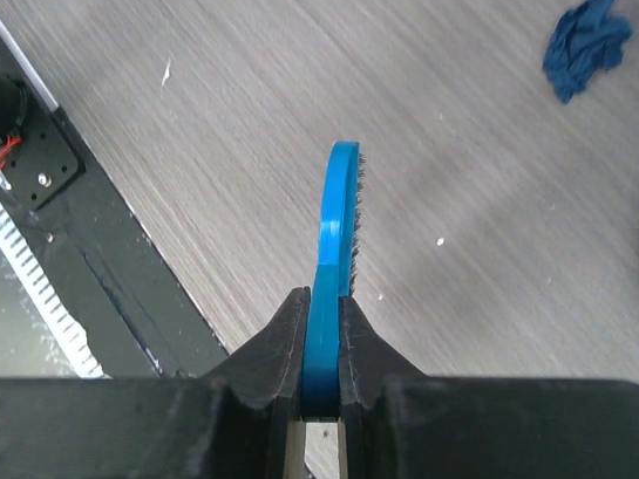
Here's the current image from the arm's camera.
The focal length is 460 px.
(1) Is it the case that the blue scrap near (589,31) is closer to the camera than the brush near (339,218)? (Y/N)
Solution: N
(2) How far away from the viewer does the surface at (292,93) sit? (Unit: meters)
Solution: about 0.381 meters
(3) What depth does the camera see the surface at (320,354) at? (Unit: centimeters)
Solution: about 10.9 centimeters
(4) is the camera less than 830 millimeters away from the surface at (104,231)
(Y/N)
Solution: Y
